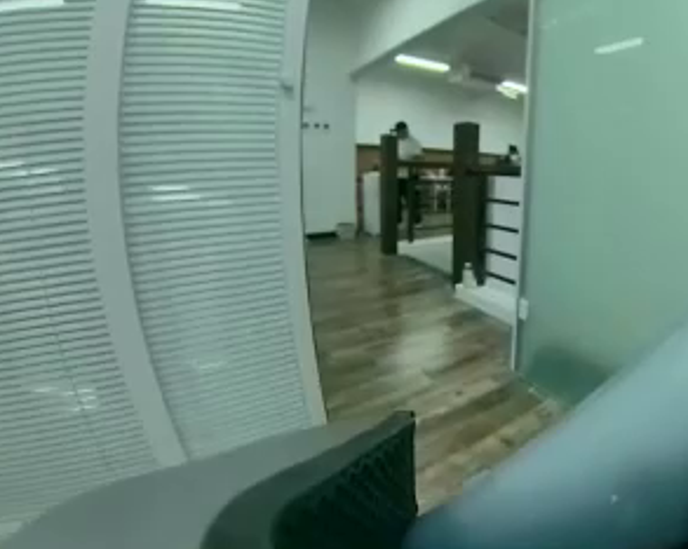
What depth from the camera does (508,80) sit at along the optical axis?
424.0 cm

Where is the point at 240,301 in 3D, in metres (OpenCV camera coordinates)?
(-0.298, 0.077, 1.103)

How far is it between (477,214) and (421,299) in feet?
2.61

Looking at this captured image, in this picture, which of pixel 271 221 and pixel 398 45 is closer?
pixel 271 221

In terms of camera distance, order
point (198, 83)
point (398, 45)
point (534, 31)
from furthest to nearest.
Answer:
point (398, 45) → point (534, 31) → point (198, 83)

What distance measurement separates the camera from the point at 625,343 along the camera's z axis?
0.98 metres

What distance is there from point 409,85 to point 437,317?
3.62 metres

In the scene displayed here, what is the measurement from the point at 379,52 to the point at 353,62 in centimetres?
84.2

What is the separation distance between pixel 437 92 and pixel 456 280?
316.1 centimetres

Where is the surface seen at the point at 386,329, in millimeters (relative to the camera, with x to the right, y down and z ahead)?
(260, 358, 2342)

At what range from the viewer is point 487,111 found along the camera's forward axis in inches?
174.37

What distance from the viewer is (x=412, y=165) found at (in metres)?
3.92

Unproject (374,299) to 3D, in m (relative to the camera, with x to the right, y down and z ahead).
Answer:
(0.231, 0.194, 2.869)

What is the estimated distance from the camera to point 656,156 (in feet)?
2.50

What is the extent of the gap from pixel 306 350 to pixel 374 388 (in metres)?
0.69

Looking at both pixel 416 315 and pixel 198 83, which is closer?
pixel 198 83

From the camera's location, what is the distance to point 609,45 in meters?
0.84

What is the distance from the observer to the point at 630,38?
0.76 metres

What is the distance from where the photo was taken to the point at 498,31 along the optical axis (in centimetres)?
396.4

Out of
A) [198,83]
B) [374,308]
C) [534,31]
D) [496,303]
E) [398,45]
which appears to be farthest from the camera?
[398,45]

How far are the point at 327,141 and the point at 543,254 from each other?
13.033 feet

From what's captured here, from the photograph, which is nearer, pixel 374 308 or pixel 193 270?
pixel 193 270

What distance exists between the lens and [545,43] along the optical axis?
3.668 feet
